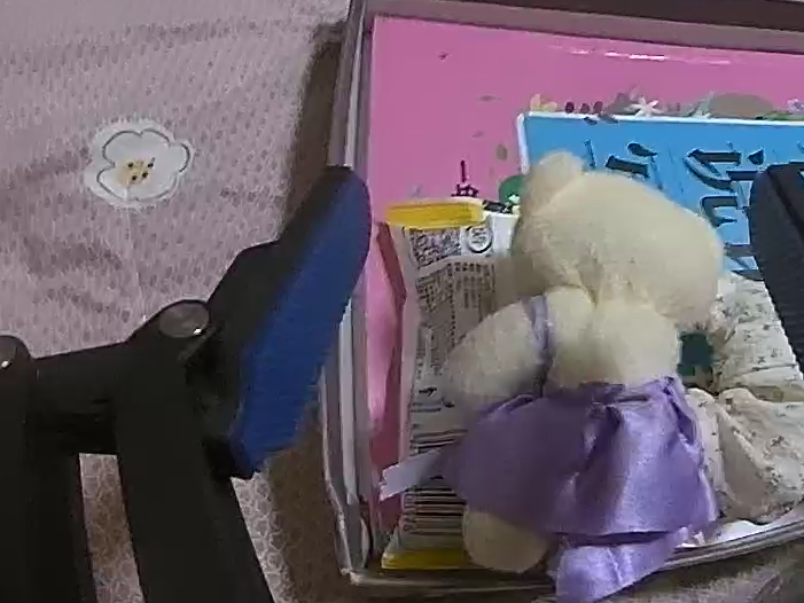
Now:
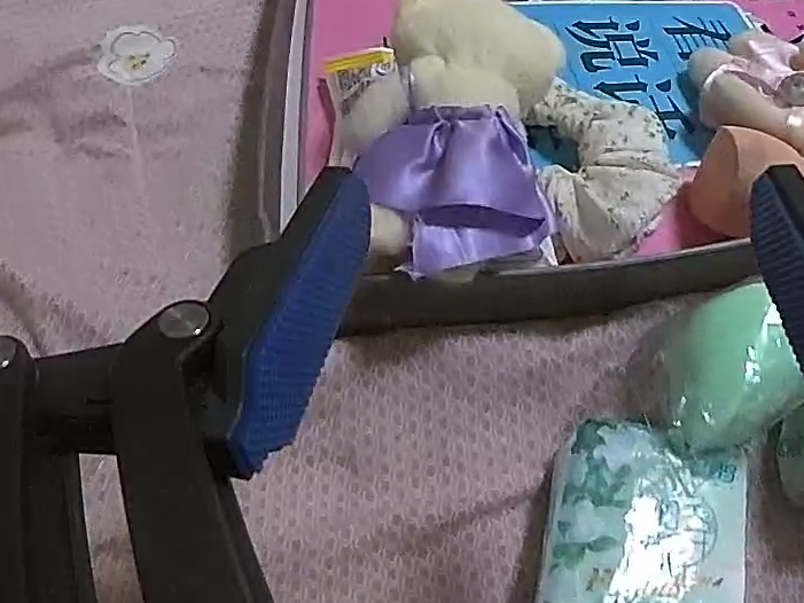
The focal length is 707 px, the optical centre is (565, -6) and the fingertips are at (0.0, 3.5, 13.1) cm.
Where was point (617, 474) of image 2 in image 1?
out of view
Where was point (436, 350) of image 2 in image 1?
out of view
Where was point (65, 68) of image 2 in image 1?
[44, 176]
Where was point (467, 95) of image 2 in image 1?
[626, 359]
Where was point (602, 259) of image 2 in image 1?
[749, 521]
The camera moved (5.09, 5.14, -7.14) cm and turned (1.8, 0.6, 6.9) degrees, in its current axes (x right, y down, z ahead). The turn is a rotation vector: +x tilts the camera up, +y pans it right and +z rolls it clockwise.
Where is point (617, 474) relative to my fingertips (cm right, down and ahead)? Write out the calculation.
Same point in image 1: out of view, so can't triangulate
Depth by eye ≈ 16.0 cm
Right of the camera ≈ 1.4 cm
Down from the camera ≈ 13.1 cm
Offset = (right, down, depth) - fingertips = (1.4, 13.1, 16.0) - (0.0, 3.5, 13.1) = (1.4, 9.6, 2.9) cm
Between the fingers? no
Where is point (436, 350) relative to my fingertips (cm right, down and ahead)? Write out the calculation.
Same point in image 1: out of view, so can't triangulate
Depth by eye ≈ 19.0 cm
Right of the camera ≈ -3.9 cm
Down from the camera ≈ 10.7 cm
Offset = (right, down, depth) - fingertips = (-3.9, 10.7, 19.0) - (0.0, 3.5, 13.1) = (-3.9, 7.2, 5.9) cm
Between the fingers? no
